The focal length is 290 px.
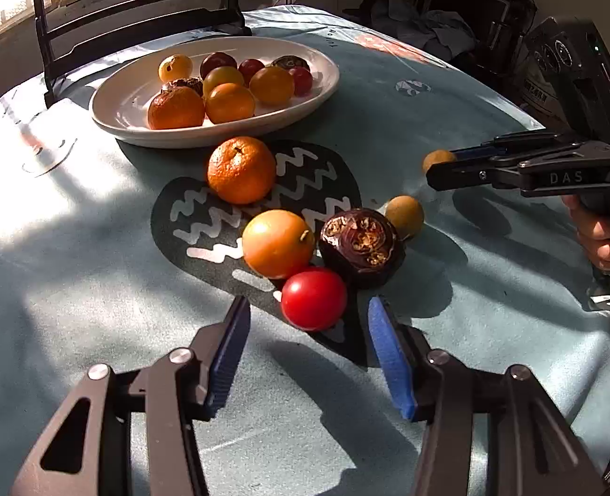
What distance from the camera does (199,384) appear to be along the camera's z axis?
7.0cm

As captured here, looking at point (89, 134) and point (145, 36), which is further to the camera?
point (145, 36)

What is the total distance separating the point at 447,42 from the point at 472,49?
120 mm

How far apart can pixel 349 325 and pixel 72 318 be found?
0.15 m

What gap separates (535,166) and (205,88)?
0.823ft

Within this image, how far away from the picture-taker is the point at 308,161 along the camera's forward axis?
0.21 m

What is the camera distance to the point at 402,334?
8.8 cm

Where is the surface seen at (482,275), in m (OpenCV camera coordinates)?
(0.116, 0.020, 0.165)

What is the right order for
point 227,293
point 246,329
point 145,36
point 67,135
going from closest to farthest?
point 246,329 → point 227,293 → point 67,135 → point 145,36

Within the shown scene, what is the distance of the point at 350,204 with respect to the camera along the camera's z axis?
0.19 meters

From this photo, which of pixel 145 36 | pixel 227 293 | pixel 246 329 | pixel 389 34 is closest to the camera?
pixel 246 329

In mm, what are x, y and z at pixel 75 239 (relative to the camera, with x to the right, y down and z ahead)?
(-155, -2, 151)

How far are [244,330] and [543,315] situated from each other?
0.622 ft

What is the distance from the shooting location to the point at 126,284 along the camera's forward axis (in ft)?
0.47

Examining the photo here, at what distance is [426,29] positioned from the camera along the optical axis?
2.826 ft

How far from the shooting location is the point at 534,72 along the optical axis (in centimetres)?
80.5

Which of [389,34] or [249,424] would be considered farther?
[389,34]

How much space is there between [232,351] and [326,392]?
0.06 metres

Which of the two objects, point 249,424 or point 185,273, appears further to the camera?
point 185,273

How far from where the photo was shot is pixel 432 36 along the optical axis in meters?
0.82

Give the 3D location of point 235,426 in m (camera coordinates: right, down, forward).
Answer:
(-0.031, 0.080, 0.110)

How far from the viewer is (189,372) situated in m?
0.07

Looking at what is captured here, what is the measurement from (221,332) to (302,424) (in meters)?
0.06
